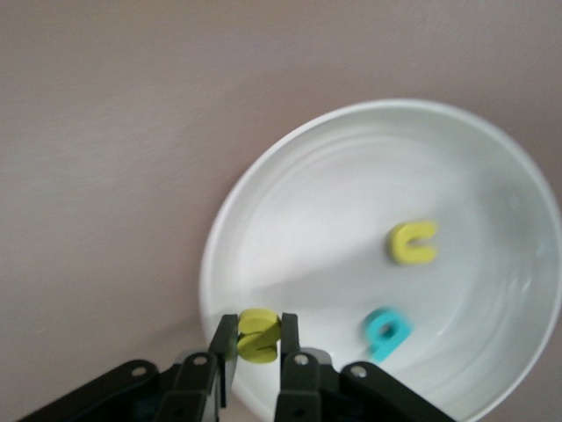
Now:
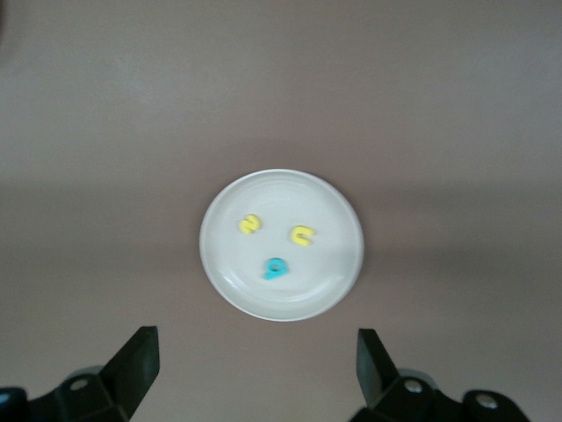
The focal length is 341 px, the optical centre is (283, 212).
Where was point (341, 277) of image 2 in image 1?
[524, 293]
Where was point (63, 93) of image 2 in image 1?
out of view
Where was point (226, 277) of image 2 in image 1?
hidden
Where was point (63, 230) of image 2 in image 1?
out of view
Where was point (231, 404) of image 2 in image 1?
out of view
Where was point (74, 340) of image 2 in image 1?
out of view
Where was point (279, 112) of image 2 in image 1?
[274, 10]
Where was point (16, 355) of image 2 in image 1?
out of view
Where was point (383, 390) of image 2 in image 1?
on the gripper
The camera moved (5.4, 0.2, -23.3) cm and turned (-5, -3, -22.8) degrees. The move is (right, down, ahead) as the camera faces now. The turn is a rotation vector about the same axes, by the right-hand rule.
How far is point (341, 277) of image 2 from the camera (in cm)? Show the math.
Same point in image 1: (524, 293)
Lens distortion: small
Corrected for the turn = (524, 293) rotated by (5, 3, 22.8) degrees = (498, 356)
Disparity in x = 498 − 341 = 157 px
Pixels from centre = 498 − 283 = 215 px
Depth = (focal length × move right − pixels from centre × move ahead) ÷ disparity = (341 × 5.4 − 215 × (-23.3)) ÷ 157 = (1841.4 − (-5009.5)) ÷ 157 = 6850.9 ÷ 157 = 43.6 cm
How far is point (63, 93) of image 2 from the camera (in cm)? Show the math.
Same point in image 1: out of view, so can't triangulate
Depth by eye ≈ 42.0 cm
